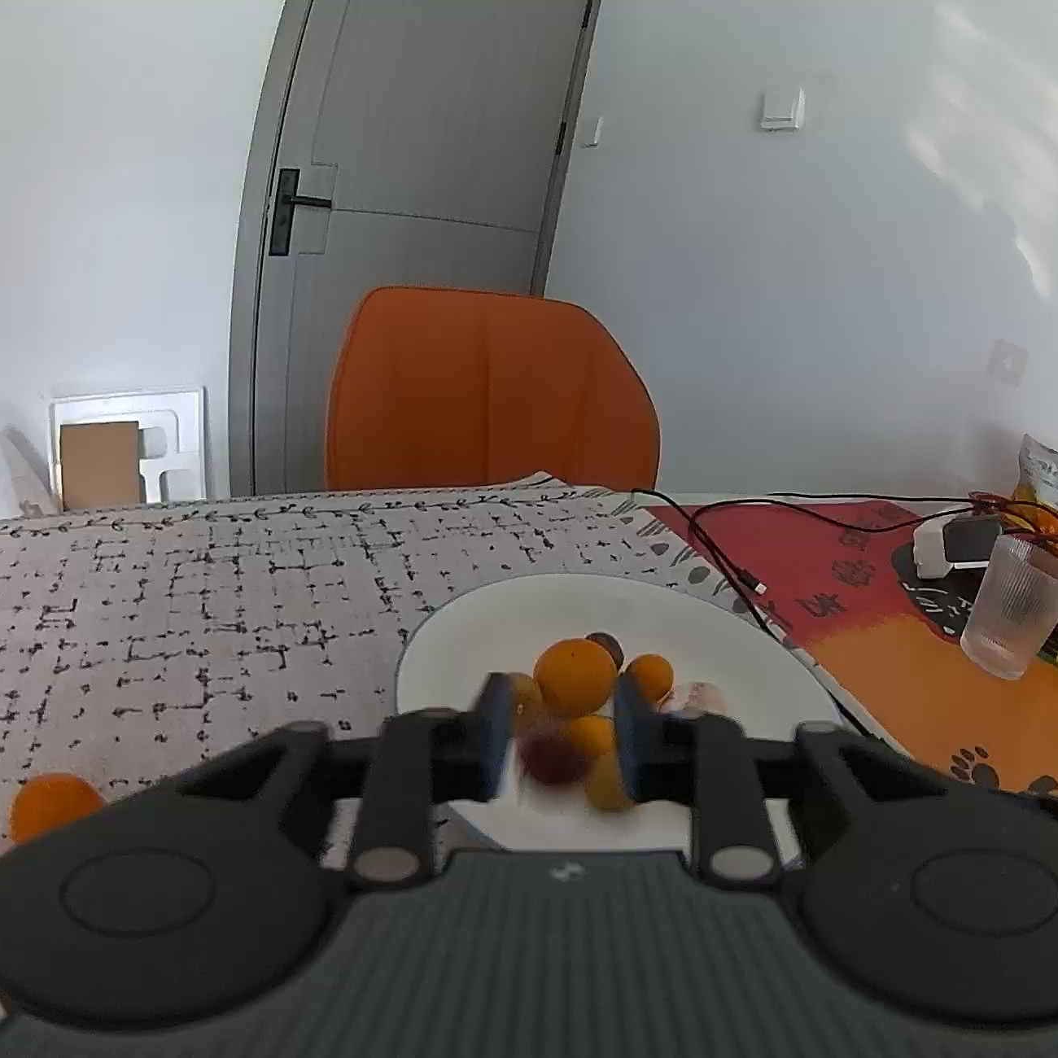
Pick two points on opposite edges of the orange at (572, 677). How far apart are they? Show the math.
True size ≈ 3.6 cm
Edges: (541, 688), (613, 665)
Size in the image = √((613 - 541)² + (688 - 665)²) = 76 px
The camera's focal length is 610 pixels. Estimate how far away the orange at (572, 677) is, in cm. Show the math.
Depth = focal length × true size / size in the image = 610 × 3.6 / 76 = 28.9 cm
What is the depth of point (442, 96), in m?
1.29
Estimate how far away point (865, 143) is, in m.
0.75
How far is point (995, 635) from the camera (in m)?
0.41
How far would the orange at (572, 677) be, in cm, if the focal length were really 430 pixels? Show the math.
Depth = focal length × true size / size in the image = 430 × 3.6 / 76 = 20.4 cm
